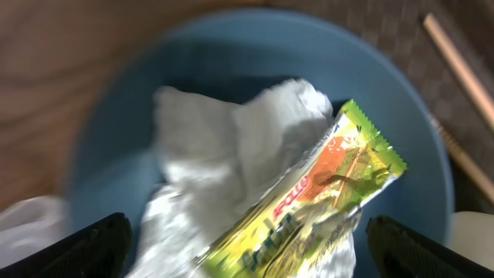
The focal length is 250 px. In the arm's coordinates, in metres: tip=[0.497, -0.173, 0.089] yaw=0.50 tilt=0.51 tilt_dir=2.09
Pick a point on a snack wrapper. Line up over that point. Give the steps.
Snack wrapper: at (276, 244)
Going straight down, the gripper lands at: (248, 204)
Offset right in the picture ≈ 0.016 m
Offset up in the picture ≈ -0.023 m
Picture right, in the arm's axes = (cos(yaw), sin(yaw)) = (cos(0.50), sin(0.50)) = (0.878, 0.479)
Picture up, in the arm's axes = (-sin(yaw), cos(yaw)) = (-0.479, 0.878)
Move = offset right * picture right + offset up * picture up = 0.016 * (0.878, 0.479) + (-0.023) * (-0.479, 0.878) = (0.025, -0.013) m
New position = tip + move = (0.497, -0.173) + (0.025, -0.013) = (0.522, -0.186) m
Length of the move = sqrt(0.025^2 + (-0.013)^2) = 0.028 m
Lined up already (within 0.02 m)? 0.028 >= 0.02, so no
